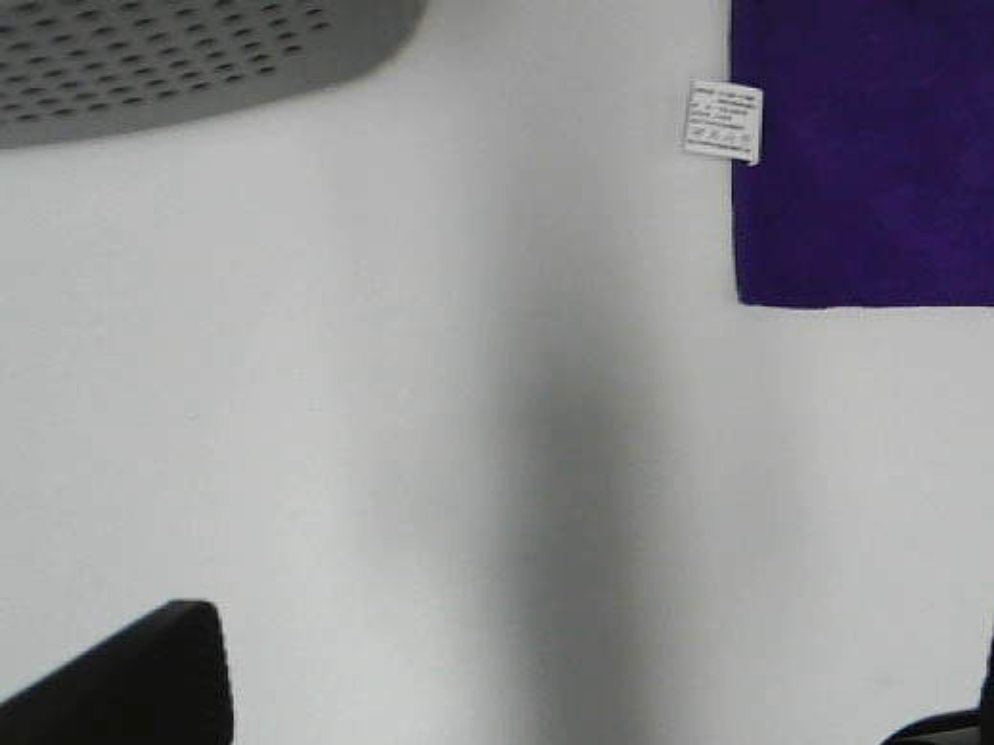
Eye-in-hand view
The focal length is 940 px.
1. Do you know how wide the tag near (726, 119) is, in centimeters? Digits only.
2.8
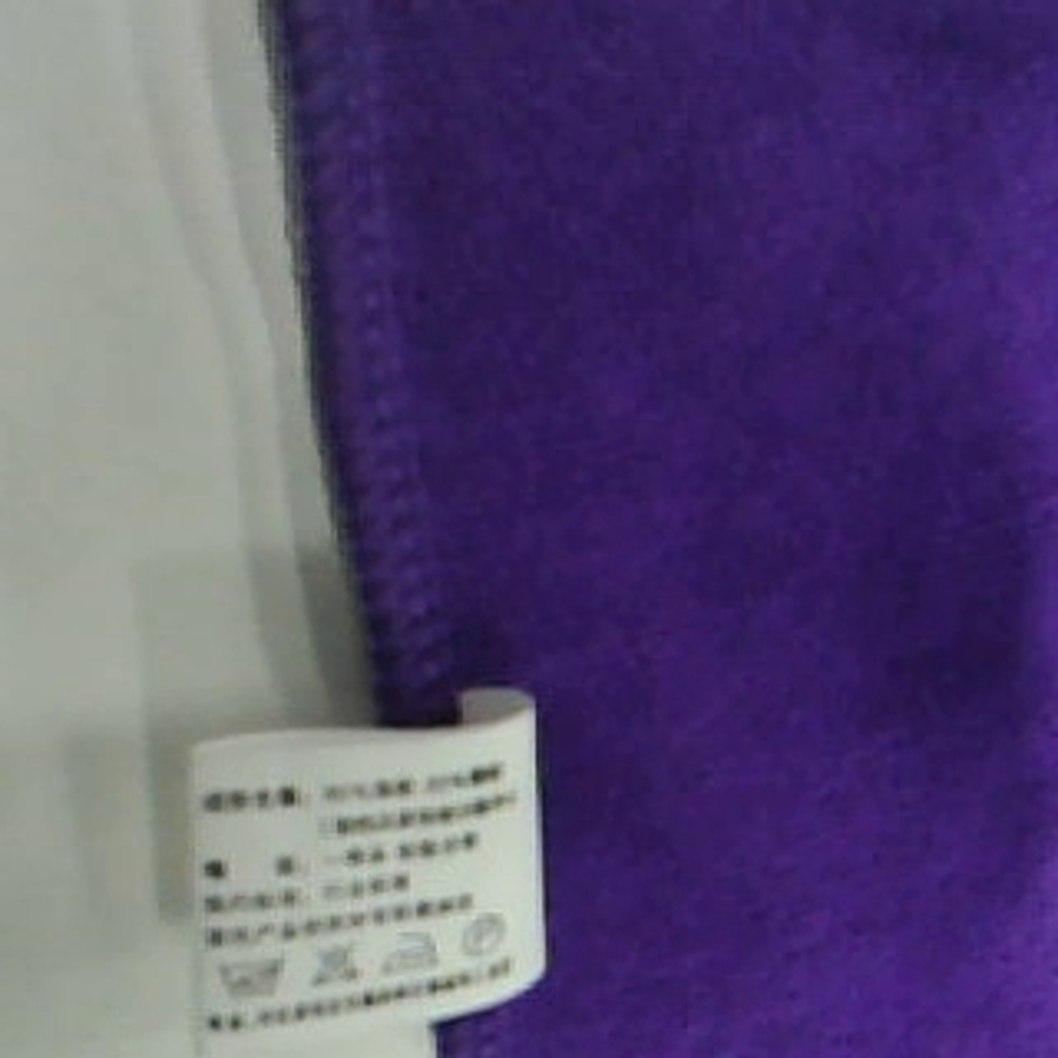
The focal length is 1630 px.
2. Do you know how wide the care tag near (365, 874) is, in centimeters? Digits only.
2.7
